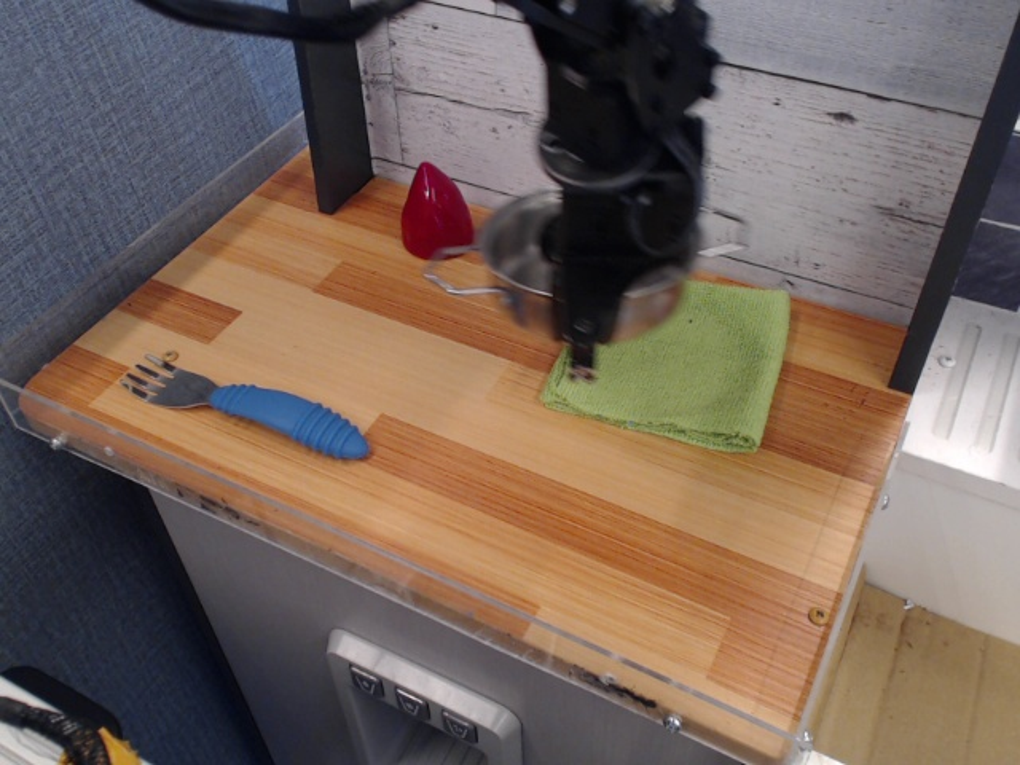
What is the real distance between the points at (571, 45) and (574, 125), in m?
0.024
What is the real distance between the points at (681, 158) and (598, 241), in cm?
4.4
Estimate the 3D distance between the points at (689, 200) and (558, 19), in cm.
9.9
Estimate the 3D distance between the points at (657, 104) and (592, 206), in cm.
4.9
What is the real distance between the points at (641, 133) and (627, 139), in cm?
0.6
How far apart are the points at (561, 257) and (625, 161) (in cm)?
5.0
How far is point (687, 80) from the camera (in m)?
0.291
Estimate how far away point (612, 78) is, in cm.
28.2
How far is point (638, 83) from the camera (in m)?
0.270
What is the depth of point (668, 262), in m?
0.348
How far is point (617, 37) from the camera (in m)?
0.261
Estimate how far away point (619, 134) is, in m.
0.298
